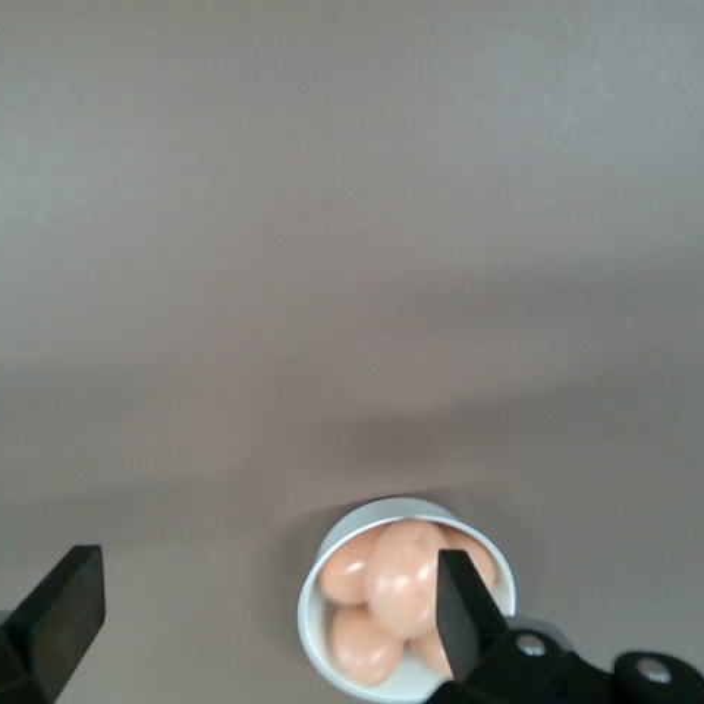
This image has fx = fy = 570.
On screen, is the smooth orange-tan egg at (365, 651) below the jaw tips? Yes.
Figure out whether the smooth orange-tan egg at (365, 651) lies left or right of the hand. Right.
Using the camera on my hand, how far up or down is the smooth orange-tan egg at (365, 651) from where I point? It's 12.6cm down.
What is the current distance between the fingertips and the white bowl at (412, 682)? 23.5cm in a straight line.
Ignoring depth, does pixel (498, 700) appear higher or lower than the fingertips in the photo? In the photo, pixel (498, 700) appears lower than the fingertips.
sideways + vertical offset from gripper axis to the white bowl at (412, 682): Go 7.2cm right and 15.8cm down.
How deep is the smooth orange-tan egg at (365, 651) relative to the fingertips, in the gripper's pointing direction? Close to 14.1cm.
